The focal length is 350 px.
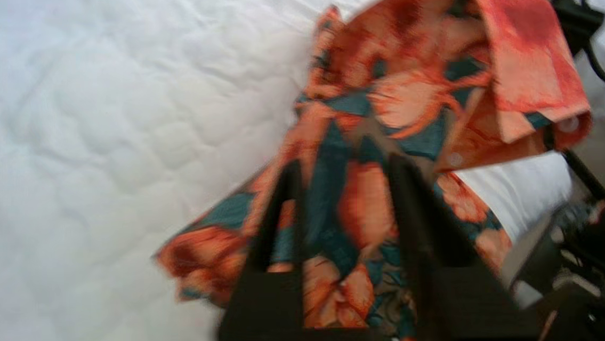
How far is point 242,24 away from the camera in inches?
22.88

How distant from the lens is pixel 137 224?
0.436 meters

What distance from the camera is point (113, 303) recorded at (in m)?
0.408

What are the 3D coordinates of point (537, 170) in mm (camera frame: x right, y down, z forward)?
(417, 0, 595)

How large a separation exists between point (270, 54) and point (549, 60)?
457 mm

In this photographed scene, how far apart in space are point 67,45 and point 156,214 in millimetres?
296

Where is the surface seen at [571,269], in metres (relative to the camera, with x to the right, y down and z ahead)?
(0.428, 0.157, 0.525)

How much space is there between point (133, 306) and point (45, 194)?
0.180m

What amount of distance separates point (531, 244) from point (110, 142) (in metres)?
0.667

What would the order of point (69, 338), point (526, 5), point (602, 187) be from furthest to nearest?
point (602, 187) > point (69, 338) > point (526, 5)

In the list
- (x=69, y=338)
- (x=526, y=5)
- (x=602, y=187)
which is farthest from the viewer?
(x=602, y=187)

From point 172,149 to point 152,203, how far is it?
78mm

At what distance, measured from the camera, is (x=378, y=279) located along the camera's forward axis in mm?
453

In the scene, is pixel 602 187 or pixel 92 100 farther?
pixel 602 187

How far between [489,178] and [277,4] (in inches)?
18.51

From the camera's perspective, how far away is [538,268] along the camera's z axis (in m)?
0.523

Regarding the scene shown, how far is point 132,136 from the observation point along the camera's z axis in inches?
18.45

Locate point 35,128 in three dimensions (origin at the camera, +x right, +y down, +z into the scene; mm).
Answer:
(-356, -55, 473)

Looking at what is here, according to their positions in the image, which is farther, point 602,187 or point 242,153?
point 602,187

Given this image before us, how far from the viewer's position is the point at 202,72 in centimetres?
53.0

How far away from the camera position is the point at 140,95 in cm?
49.5

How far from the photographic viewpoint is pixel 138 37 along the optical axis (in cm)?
53.1

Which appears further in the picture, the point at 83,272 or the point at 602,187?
the point at 602,187
